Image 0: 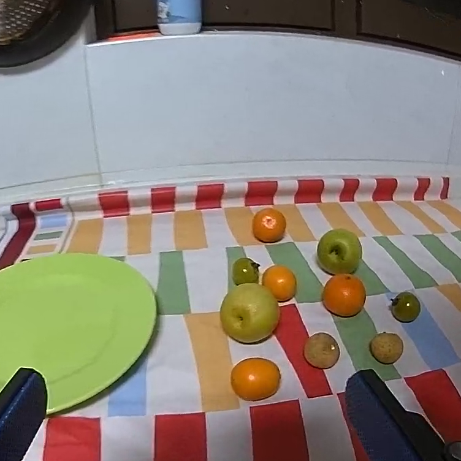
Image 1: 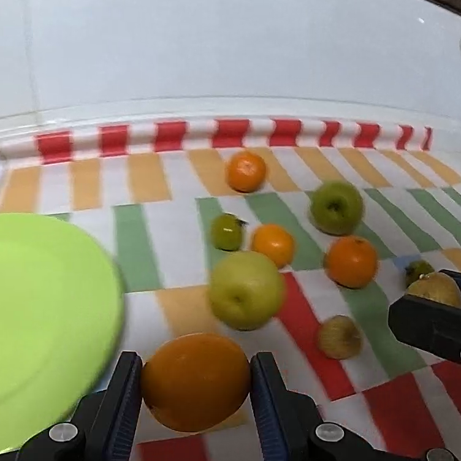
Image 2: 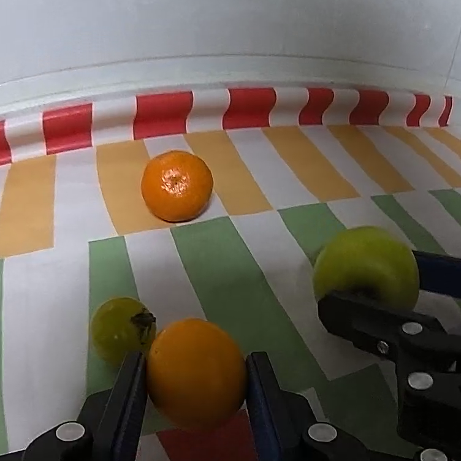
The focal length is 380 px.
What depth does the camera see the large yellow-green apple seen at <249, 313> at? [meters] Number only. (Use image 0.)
0.293
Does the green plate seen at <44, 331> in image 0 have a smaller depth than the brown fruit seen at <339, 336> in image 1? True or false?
false
